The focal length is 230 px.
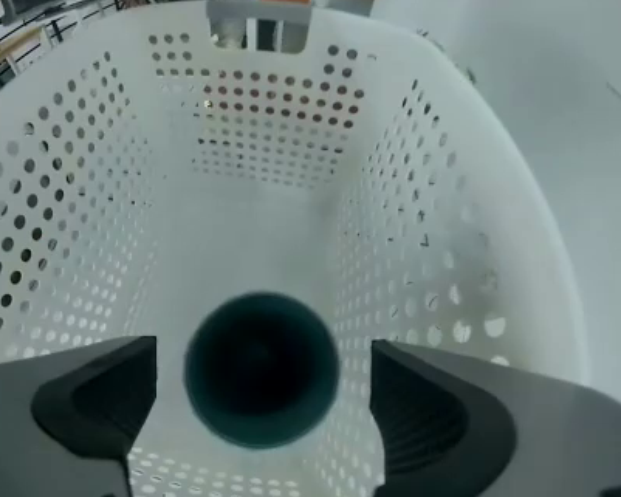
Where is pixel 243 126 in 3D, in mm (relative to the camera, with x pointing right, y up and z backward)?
(-66, 128, -218)

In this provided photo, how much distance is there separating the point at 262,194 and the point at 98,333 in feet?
0.811

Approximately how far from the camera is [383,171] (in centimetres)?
20.4

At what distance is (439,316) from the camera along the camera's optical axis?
0.126 metres

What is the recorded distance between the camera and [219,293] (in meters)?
0.244

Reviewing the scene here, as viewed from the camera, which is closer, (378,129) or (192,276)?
(378,129)

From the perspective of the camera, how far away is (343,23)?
0.449 feet

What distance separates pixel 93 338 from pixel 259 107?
0.917 ft

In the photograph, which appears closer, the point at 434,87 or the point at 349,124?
the point at 434,87

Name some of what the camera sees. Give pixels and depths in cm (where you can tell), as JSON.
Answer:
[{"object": "upright cup", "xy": [264, 367]}, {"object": "basket", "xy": [75, 222], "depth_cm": 12.4}]

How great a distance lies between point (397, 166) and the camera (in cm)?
18.4

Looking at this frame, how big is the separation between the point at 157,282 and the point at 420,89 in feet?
1.044

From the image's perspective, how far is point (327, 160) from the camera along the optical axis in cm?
25.6

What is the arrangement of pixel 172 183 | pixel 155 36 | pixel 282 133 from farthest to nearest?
pixel 172 183 > pixel 282 133 > pixel 155 36

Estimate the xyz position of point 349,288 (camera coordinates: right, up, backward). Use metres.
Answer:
(0.040, -0.041, -0.243)

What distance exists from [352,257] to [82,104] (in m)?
0.278

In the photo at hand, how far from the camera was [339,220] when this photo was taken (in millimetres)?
291

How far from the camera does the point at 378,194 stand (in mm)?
210
